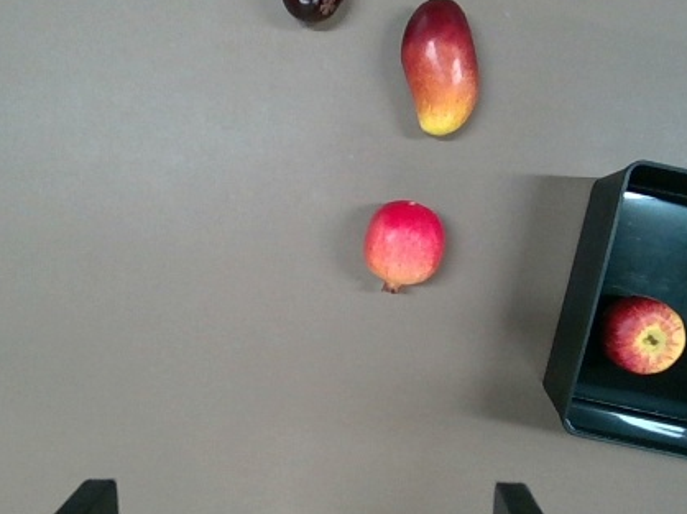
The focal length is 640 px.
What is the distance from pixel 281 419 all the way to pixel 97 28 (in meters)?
0.44

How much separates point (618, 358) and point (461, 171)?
0.23m

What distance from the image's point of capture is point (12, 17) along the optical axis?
0.64 meters

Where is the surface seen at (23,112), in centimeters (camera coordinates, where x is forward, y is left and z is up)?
(64.5, 32.3, 14.6)

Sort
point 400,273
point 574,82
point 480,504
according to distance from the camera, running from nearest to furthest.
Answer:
1. point 400,273
2. point 574,82
3. point 480,504

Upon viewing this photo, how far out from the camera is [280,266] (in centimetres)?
64.7

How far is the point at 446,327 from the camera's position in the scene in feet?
2.12

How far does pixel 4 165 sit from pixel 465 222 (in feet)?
1.55

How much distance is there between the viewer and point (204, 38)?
24.86 inches

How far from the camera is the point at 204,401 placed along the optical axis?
665 mm

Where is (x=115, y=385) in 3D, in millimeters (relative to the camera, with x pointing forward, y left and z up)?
(668, 240, -136)

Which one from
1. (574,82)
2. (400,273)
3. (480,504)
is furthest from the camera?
(480,504)

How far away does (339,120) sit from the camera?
63.3 centimetres

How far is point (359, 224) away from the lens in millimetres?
640

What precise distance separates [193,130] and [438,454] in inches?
16.37

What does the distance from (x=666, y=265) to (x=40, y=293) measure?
0.64m

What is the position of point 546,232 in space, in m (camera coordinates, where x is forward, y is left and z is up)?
(0.635, -0.202, 0.024)

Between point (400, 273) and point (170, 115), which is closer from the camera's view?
point (400, 273)

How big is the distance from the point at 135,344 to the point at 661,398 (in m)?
0.55

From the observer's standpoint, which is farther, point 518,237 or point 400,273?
point 518,237

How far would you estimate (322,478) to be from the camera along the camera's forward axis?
667 millimetres

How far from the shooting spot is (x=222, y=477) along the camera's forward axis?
0.67m

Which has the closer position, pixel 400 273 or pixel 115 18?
pixel 400 273
